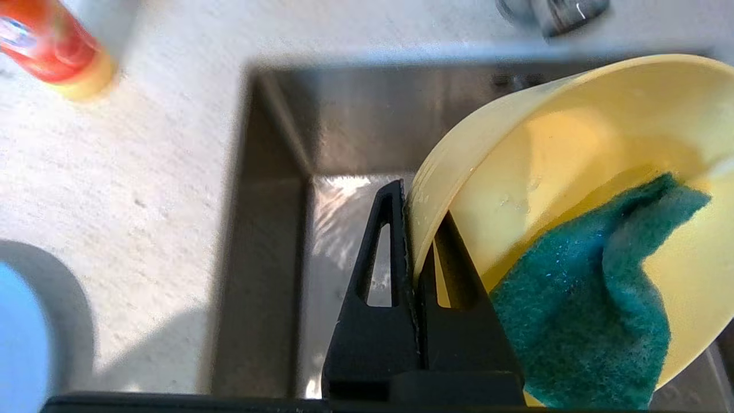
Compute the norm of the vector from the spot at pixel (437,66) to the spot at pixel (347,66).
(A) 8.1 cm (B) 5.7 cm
A

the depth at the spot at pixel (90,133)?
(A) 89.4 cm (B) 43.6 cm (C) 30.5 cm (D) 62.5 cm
C

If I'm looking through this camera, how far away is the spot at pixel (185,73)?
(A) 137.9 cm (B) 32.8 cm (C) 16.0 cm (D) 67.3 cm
B

